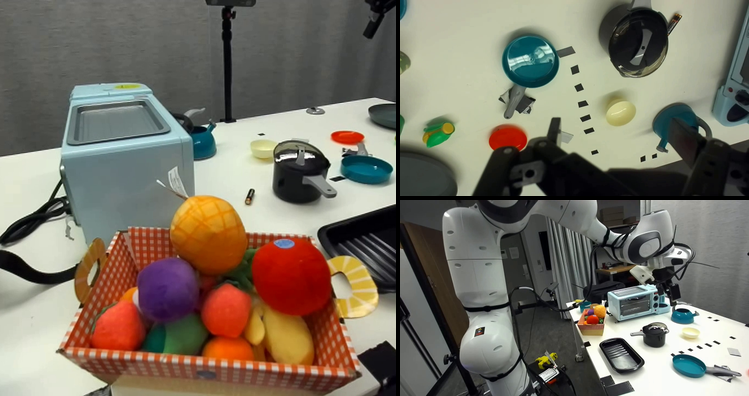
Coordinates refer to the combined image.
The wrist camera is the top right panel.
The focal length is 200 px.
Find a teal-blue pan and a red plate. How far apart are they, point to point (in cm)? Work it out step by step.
Teal-blue pan: at (530, 61), depth ~ 42.4 cm
Red plate: at (507, 137), depth ~ 51.7 cm
Difference in the image plane ~ 19.7 cm
Depth difference = 51.7 - 42.4 = 9.3 cm
Total distance = sqrt(difference in the image plane**2 + depth difference**2) = sqrt(19.7**2 + 9.3**2) = 21.8 cm
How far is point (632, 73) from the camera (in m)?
0.39
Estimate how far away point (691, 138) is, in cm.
12.8
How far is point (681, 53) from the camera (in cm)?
48.6
